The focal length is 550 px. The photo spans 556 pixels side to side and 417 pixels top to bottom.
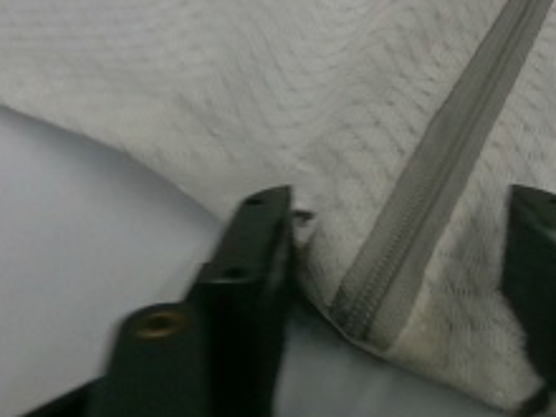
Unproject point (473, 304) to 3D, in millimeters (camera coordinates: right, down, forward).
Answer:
(34, 17, 91)

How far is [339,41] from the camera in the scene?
0.140 metres

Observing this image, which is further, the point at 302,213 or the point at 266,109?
the point at 266,109

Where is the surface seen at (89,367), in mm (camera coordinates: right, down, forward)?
(-35, 30, 112)

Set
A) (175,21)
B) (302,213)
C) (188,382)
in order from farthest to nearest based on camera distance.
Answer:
(175,21), (302,213), (188,382)

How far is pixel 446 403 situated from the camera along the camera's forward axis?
0.084 m

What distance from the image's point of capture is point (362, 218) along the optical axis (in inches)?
3.88

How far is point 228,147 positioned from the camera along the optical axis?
11.7 centimetres

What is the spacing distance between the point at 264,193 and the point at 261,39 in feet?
0.205

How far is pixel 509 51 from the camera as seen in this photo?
0.437 feet

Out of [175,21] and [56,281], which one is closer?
[56,281]

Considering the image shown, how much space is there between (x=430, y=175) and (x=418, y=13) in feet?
0.169

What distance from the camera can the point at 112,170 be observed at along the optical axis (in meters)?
0.119

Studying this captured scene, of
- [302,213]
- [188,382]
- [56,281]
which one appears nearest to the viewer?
[188,382]

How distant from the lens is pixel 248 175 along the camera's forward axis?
0.110 m

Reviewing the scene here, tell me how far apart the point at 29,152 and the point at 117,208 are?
0.090ft

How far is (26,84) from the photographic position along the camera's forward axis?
13.6cm

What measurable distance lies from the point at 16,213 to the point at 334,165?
7.4cm

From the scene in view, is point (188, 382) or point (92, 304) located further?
point (92, 304)

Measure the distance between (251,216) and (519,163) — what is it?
61mm

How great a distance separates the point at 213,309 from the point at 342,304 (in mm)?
28

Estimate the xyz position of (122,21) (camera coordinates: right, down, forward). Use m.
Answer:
(-0.042, -0.051, 0.156)

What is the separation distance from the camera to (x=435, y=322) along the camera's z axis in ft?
0.293
